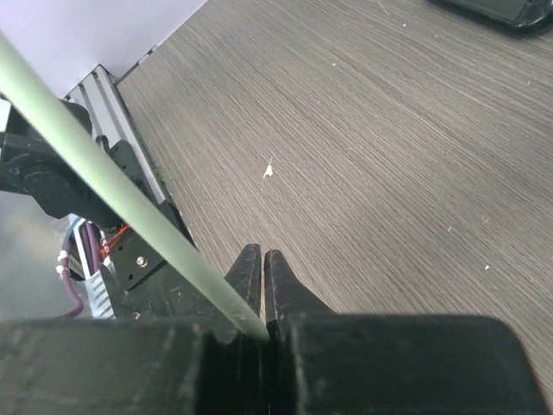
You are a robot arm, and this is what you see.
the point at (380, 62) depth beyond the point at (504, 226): 10.2 centimeters
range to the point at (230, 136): 40.1 centimeters
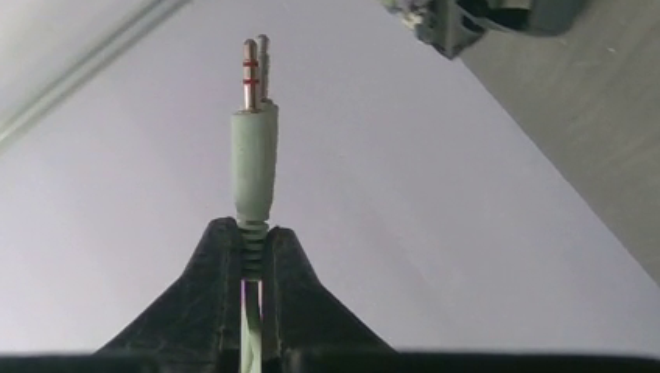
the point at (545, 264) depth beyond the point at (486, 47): 15.2 centimeters
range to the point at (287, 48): 84.7 centimeters
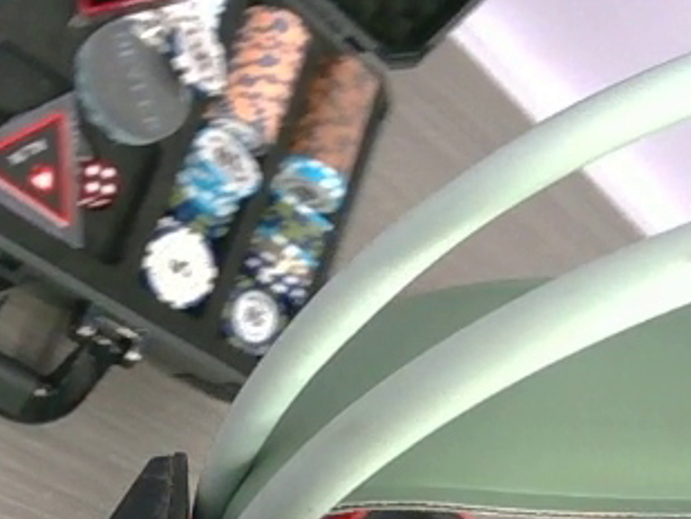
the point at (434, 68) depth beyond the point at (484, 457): 59.0 centimeters
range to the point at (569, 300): 9.3 centimeters
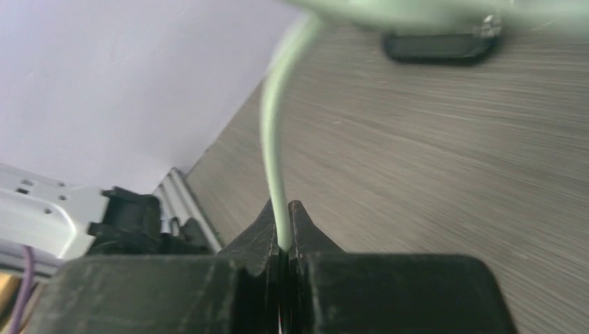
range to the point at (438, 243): 23.3 centimeters
